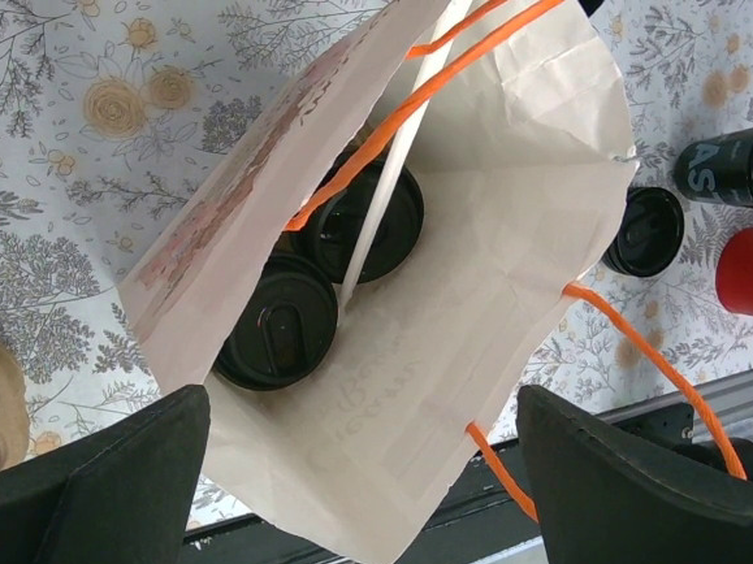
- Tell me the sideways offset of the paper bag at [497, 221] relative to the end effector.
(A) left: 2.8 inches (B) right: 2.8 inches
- (B)
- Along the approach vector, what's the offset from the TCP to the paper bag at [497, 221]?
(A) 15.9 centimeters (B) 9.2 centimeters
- (A)
